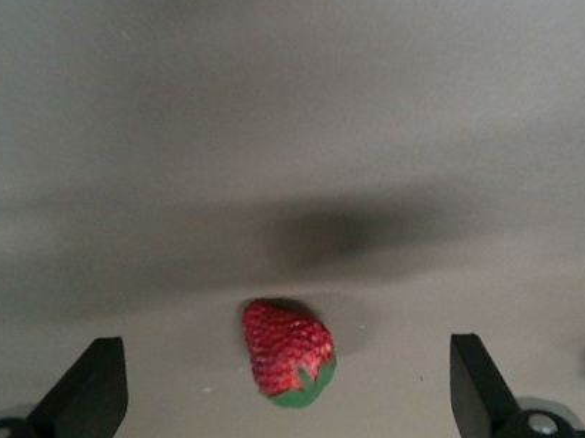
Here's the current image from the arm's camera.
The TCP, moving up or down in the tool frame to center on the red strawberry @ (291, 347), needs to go 13 mm down.
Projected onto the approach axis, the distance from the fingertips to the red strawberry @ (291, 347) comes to 23 mm.
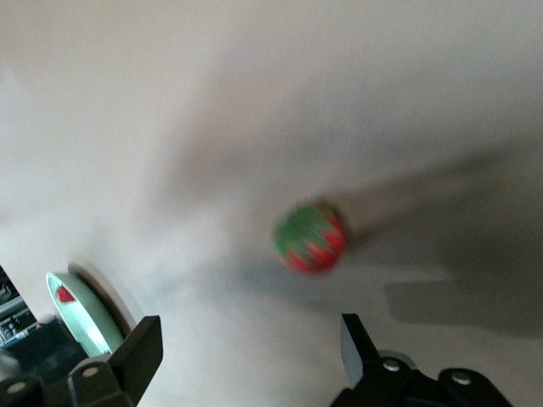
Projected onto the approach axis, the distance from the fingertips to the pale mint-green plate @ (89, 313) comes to 225 mm.
